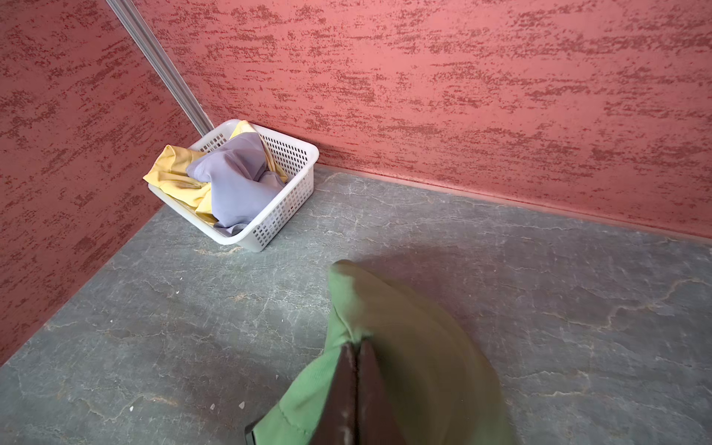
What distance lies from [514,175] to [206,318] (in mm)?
635

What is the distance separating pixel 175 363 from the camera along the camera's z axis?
1.422ft

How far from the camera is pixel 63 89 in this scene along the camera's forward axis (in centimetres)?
52.6

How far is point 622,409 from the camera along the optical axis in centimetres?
30.0

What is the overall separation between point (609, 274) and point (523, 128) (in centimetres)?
25.0

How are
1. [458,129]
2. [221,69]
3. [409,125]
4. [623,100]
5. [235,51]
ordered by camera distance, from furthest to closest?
1. [221,69]
2. [235,51]
3. [409,125]
4. [458,129]
5. [623,100]

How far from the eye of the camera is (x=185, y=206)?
1.710ft

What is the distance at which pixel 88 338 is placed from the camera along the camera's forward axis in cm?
49.4

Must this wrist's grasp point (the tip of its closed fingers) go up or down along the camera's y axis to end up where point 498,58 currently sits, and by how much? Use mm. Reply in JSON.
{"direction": "up", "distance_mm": 258}

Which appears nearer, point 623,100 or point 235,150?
point 623,100

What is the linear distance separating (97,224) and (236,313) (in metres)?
0.47

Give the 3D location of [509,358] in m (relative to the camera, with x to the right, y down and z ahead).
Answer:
(0.222, 0.184, 0.351)

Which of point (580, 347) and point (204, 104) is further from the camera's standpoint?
point (204, 104)

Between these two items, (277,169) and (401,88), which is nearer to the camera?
(401,88)

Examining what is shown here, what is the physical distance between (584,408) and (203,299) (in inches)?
24.31

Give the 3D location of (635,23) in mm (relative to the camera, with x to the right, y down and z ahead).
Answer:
(313, -199, 275)

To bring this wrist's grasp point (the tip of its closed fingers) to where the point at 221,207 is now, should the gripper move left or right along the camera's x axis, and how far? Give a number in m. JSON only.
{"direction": "left", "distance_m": 0.237}

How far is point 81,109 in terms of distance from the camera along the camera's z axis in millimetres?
554

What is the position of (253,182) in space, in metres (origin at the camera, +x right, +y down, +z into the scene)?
(-0.182, -0.061, 0.462)

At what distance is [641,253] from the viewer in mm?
396

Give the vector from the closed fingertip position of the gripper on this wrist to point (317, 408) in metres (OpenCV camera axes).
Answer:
(-0.015, 0.024, 0.010)

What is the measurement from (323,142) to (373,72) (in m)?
0.23

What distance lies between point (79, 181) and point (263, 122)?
435 mm

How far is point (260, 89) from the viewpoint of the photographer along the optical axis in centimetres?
58.7

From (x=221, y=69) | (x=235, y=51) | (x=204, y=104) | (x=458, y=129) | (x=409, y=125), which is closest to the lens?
(x=458, y=129)

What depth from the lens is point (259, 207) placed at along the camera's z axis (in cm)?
48.5

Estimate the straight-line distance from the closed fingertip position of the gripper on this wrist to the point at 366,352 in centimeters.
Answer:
1.2
